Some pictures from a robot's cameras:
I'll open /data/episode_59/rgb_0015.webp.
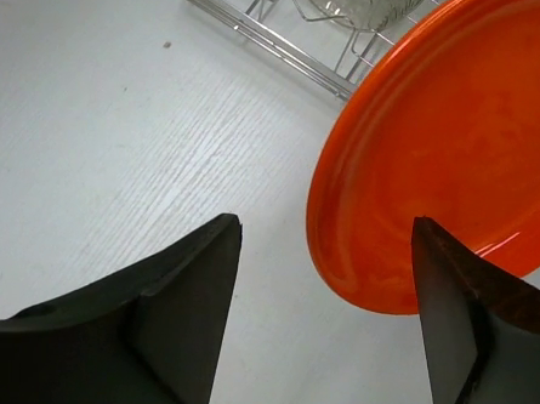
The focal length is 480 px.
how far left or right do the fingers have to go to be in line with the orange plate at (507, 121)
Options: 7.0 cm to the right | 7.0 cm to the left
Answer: 7.0 cm to the right
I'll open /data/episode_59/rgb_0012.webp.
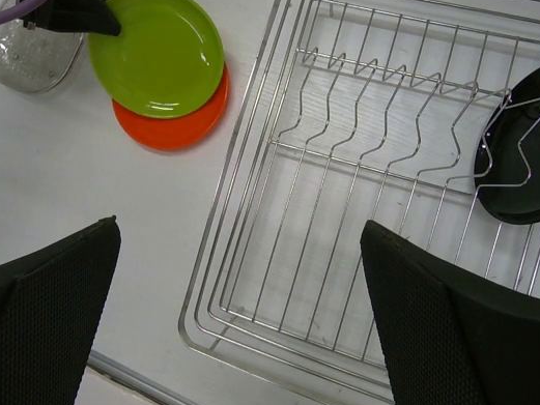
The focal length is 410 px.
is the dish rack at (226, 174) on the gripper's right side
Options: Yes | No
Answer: No
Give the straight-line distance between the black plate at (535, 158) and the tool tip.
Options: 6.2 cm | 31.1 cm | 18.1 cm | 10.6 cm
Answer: 31.1 cm
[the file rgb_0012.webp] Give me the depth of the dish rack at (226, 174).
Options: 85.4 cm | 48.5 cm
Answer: 48.5 cm
